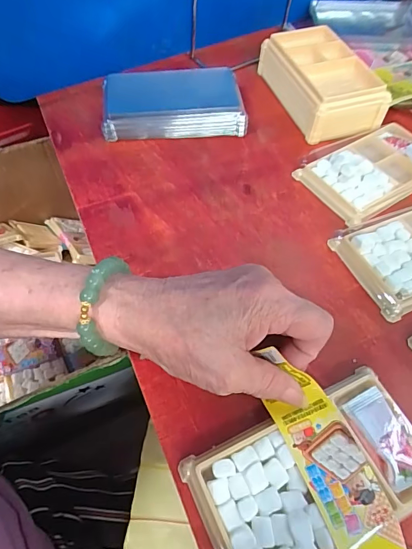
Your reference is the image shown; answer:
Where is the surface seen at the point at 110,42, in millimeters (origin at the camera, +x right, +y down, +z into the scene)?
(-108, -263, 446)

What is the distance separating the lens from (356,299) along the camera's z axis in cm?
29.4

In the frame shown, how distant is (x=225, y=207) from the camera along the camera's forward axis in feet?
1.12

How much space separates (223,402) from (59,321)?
0.364ft

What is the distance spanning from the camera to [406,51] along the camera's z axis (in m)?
0.50

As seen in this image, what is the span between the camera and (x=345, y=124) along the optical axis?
0.39m

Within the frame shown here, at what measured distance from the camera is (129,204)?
0.34 metres

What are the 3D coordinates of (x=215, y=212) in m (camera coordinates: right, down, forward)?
(0.008, -0.053, 0.338)

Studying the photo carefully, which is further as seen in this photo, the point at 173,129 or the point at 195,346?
the point at 173,129

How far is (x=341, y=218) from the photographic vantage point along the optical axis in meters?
0.34

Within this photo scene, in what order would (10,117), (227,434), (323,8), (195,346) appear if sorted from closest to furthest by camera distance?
(195,346) → (227,434) → (323,8) → (10,117)

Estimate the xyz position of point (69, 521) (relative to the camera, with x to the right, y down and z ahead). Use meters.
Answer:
(-0.118, 0.214, 0.341)

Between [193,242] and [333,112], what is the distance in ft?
0.64

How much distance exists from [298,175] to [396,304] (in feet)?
0.49

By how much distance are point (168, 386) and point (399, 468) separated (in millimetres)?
143

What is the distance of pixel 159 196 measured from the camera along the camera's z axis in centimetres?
34.5

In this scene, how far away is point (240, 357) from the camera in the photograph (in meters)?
0.21

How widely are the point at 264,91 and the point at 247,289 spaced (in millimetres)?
334

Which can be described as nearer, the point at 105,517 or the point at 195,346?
the point at 195,346

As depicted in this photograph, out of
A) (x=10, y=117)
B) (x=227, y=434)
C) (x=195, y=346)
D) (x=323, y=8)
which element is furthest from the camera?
(x=10, y=117)

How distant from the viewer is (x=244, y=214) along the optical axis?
0.34 m

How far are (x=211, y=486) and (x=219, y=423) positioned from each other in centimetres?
3.7

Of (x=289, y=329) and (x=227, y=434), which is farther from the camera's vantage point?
(x=227, y=434)
